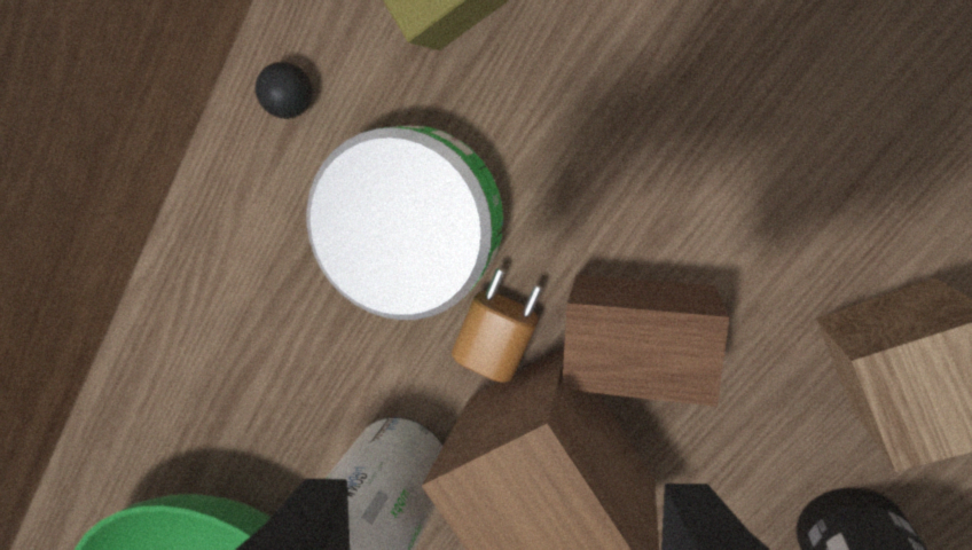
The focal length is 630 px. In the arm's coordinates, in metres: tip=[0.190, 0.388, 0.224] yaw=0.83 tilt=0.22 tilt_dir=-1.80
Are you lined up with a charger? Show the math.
Charger: at (495, 332)
Where the gripper would land: (574, 294)
Offset right in the image: about -0.033 m
Offset up in the image: about -0.013 m
Image right, in the arm's axes = (cos(yaw), sin(yaw)) = (cos(0.83), sin(0.83)) = (0.675, 0.738)
Image up, in the arm's axes = (-sin(yaw), cos(yaw)) = (-0.738, 0.675)
Move = offset right * image right + offset up * image up = -0.033 * (0.675, 0.738) + (-0.013) * (-0.738, 0.675) = (-0.013, -0.033) m
New position = tip + move = (0.190, 0.388) + (-0.013, -0.033) = (0.177, 0.355) m
Length of the move = sqrt((-0.013)^2 + (-0.033)^2) = 0.035 m
Lined up (within 0.02 m)? 0.035 >= 0.02, so no
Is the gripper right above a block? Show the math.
Block: at (644, 339)
Where the gripper would land: (574, 294)
Offset right in the image: about 0.032 m
Offset up in the image: about -0.004 m
Image right, in the arm's axes = (cos(yaw), sin(yaw)) = (cos(0.83), sin(0.83)) = (0.675, 0.738)
Image up, in the arm's axes = (-sin(yaw), cos(yaw)) = (-0.738, 0.675)
Move = offset right * image right + offset up * image up = 0.032 * (0.675, 0.738) + (-0.004) * (-0.738, 0.675) = (0.025, 0.021) m
New position = tip + move = (0.190, 0.388) + (0.025, 0.021) = (0.215, 0.409) m
Length of the move = sqrt(0.025^2 + 0.021^2) = 0.033 m
Lined up (within 0.02 m)? 0.033 >= 0.02, so no
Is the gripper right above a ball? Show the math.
Ball: at (283, 89)
Where the gripper would land: (574, 294)
Offset right in the image: about -0.127 m
Offset up in the image: about 0.093 m
Image right, in the arm's axes = (cos(yaw), sin(yaw)) = (cos(0.83), sin(0.83)) = (0.675, 0.738)
Image up, in the arm's axes = (-sin(yaw), cos(yaw)) = (-0.738, 0.675)
Move = offset right * image right + offset up * image up = -0.127 * (0.675, 0.738) + 0.093 * (-0.738, 0.675) = (-0.154, -0.031) m
New position = tip + move = (0.190, 0.388) + (-0.154, -0.031) = (0.036, 0.357) m
Length of the move = sqrt((-0.154)^2 + (-0.031)^2) = 0.157 m
Lined up (within 0.02 m)? 0.157 >= 0.02, so no
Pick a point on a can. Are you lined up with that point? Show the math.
Can: at (405, 220)
Where the gripper would land: (574, 294)
Offset right in the image: about -0.070 m
Offset up in the image: about 0.039 m
Image right, in the arm's axes = (cos(yaw), sin(yaw)) = (cos(0.83), sin(0.83)) = (0.675, 0.738)
Image up, in the arm's axes = (-sin(yaw), cos(yaw)) = (-0.738, 0.675)
Move = offset right * image right + offset up * image up = -0.070 * (0.675, 0.738) + 0.039 * (-0.738, 0.675) = (-0.076, -0.025) m
New position = tip + move = (0.190, 0.388) + (-0.076, -0.025) = (0.114, 0.363) m
Length of the move = sqrt((-0.076)^2 + (-0.025)^2) = 0.080 m
Lined up (within 0.02 m)? 0.080 >= 0.02, so no
